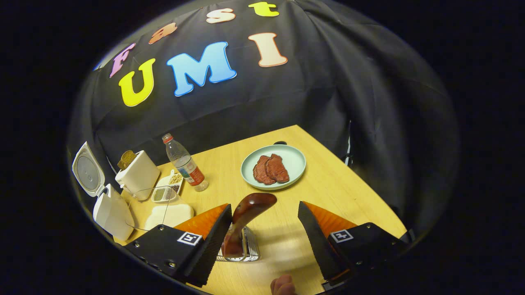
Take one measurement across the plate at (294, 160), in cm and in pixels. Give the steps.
Real size ≈ 20.2 cm
Edge pixels: (241, 175), (305, 159)
Apparent size = √((305 − 241)² + (175 − 159)²) = 66 px
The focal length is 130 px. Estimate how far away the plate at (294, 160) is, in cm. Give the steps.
Depth = focal length × real size ÷ apparent size = 130 × 20.2 ÷ 66 = 39.8 cm
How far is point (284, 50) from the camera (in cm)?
53.4
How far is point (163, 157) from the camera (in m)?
0.69
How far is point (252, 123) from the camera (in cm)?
71.2
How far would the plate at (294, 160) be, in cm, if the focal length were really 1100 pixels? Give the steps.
Depth = focal length × real size ÷ apparent size = 1100 × 20.2 ÷ 66 = 336.7 cm
